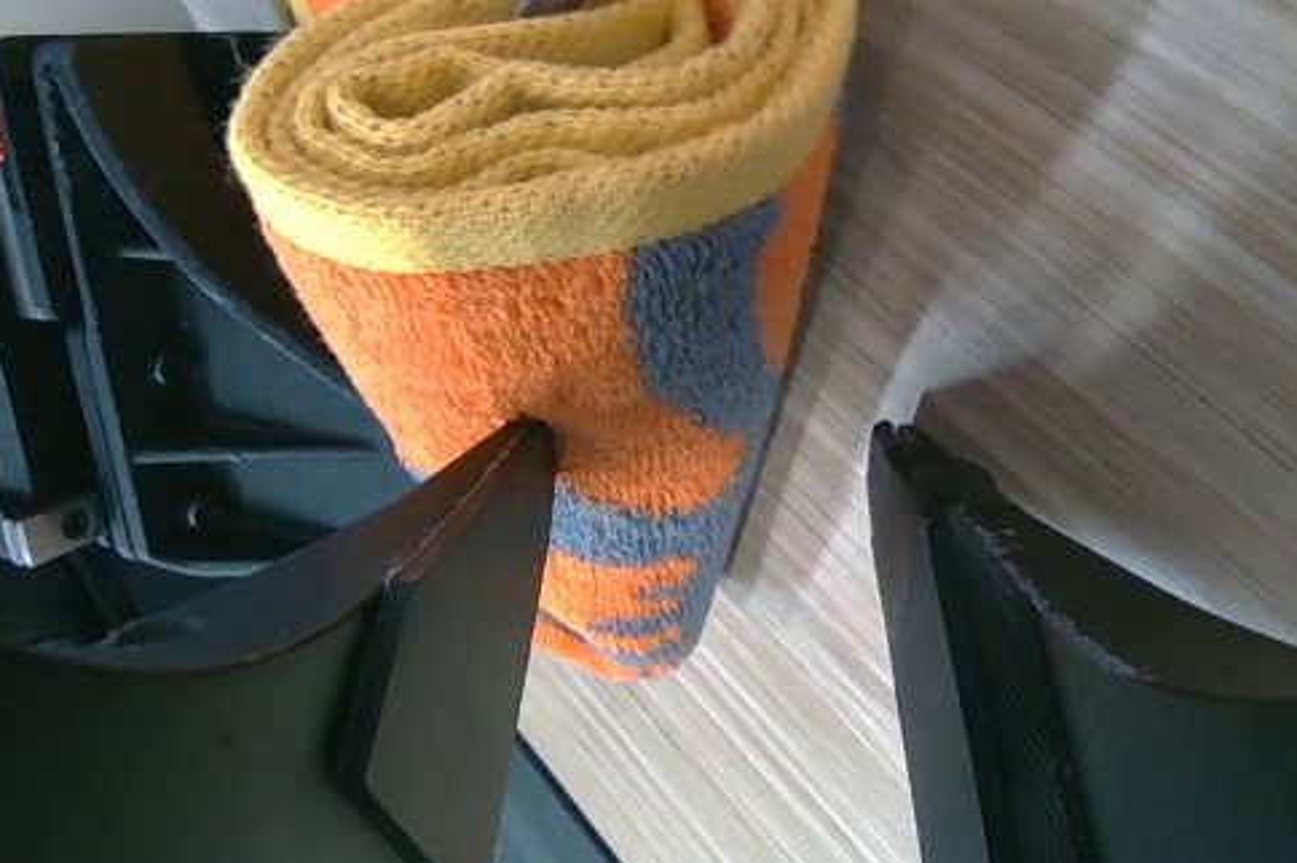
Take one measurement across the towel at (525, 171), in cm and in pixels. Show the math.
Physical size: about 6.3 cm
Edges: (247, 189), (830, 153)
Size in pixels = sqrt((830 - 247)^2 + (189 - 153)^2) = 584 px
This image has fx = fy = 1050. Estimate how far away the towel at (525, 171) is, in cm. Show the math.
Depth = focal length * physical size / size in pixels = 1050 * 6.3 / 584 = 11.3 cm
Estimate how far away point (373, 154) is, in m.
0.11
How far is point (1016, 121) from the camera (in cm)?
11.4
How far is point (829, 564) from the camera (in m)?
0.17
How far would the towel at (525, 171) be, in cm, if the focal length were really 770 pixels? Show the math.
Depth = focal length * physical size / size in pixels = 770 * 6.3 / 584 = 8.3 cm
